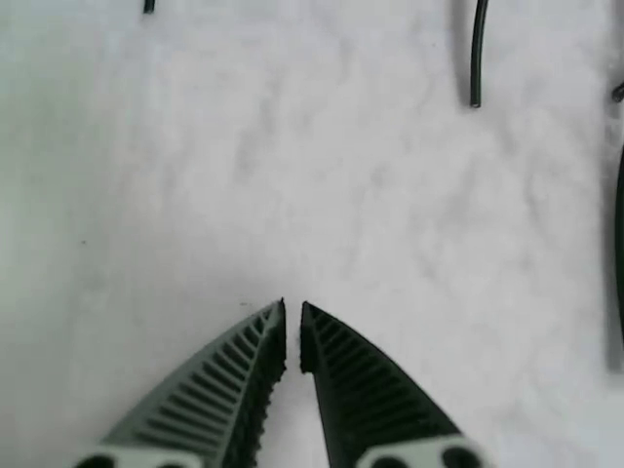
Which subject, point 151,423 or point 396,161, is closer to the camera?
point 151,423

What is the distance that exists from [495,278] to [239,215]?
0.267ft

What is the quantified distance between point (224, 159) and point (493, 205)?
0.282 feet

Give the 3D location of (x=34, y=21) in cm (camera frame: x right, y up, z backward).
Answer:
(-9.6, 7.4, -15.1)

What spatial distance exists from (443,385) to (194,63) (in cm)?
12.9

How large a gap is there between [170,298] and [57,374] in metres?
0.041

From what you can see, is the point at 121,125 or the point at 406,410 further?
the point at 121,125

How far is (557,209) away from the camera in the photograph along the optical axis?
0.136 m

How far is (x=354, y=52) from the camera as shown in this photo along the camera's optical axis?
0.145 meters

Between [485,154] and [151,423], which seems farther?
[485,154]

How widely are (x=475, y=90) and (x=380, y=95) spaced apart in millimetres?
30

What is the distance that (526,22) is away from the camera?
14.5cm

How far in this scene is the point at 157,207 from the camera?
141 millimetres

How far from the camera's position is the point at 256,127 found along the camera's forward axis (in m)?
0.143

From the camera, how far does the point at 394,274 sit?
13.5cm

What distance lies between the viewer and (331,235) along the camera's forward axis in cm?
13.8

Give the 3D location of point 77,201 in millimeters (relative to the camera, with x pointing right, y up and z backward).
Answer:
(-75, 11, -142)

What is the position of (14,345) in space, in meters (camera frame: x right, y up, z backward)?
(-0.092, -0.034, -0.136)

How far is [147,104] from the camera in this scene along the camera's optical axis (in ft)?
0.477

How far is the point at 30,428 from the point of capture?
13.3 cm

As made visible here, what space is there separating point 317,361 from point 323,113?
0.079 metres
